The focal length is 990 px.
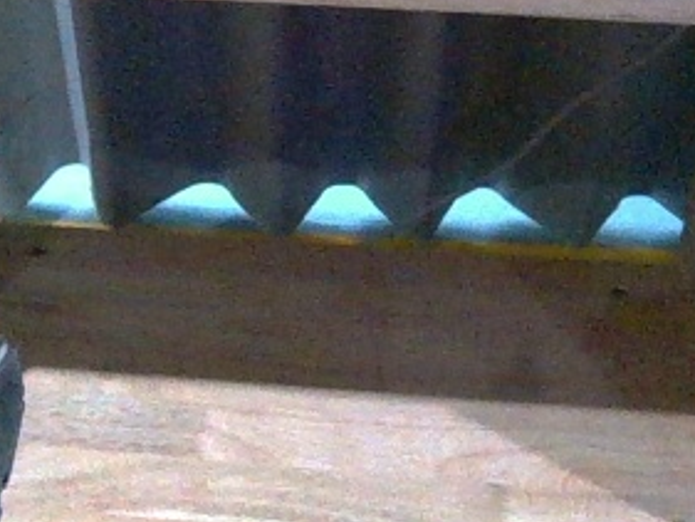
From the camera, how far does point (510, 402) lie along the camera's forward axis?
67.5 centimetres

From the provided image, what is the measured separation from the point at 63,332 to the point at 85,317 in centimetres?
2.4

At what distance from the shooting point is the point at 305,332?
73.1cm

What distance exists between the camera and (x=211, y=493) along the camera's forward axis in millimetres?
608

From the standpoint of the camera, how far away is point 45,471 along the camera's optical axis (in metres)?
0.61

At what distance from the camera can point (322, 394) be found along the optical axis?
0.68 m

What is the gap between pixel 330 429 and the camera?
652mm

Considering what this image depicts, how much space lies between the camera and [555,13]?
0.36m

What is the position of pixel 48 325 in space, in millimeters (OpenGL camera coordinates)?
(-221, -47, -729)

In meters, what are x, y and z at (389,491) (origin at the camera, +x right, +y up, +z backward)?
(0.025, -0.138, -0.613)

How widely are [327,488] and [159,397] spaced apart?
13.5 cm

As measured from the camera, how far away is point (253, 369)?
0.69 meters

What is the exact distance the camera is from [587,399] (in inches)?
26.75

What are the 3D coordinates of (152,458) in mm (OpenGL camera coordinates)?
(-122, -123, -626)
